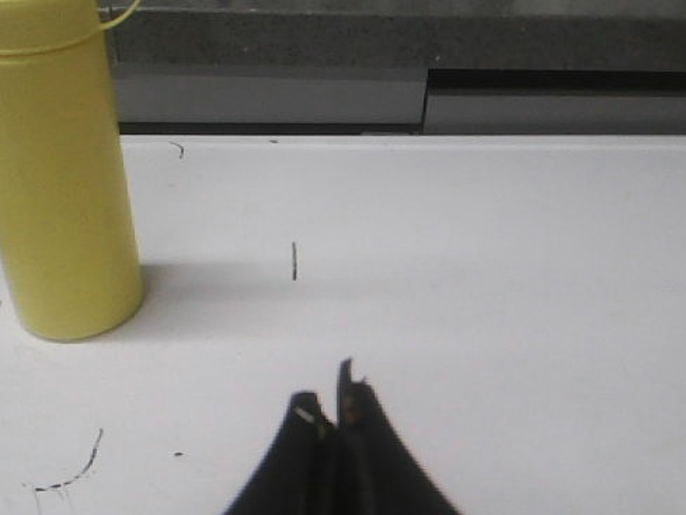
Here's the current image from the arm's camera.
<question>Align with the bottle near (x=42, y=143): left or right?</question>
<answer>left</answer>
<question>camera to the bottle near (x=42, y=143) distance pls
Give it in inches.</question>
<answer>11.0 inches</answer>
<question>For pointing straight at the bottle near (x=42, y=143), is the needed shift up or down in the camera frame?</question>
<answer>up</answer>
